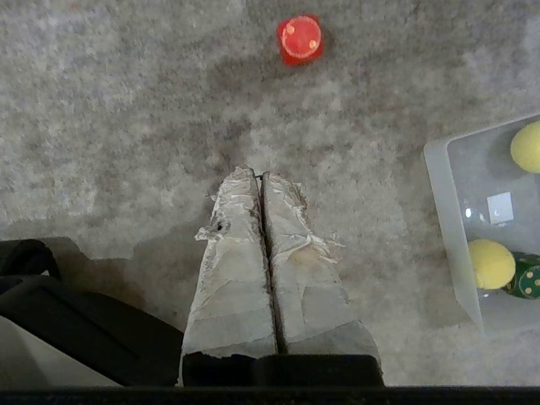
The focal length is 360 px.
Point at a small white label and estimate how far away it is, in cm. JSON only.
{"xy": [499, 201], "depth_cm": 49.3}
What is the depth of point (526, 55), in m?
0.46
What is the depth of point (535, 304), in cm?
47.1
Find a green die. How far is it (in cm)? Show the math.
Position in the image: (531, 284)
Opposite edges: (526, 298), (536, 255)
Size in the image = √((536 − 526)² + (298 − 255)²) = 44 px
Actual size ≈ 5.8 cm
Depth = focal length × actual size ÷ size in the image = 360 × 5.8 ÷ 44 = 47.5 cm
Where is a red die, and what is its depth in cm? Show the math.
Position in the image: (299, 35)
Opposite edges: (278, 45), (321, 34)
Size in the image = √((321 − 278)² + (45 − 34)²) = 44 px
Actual size ≈ 5.2 cm
Depth = focal length × actual size ÷ size in the image = 360 × 5.2 ÷ 44 = 42.5 cm
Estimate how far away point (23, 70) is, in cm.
50.4
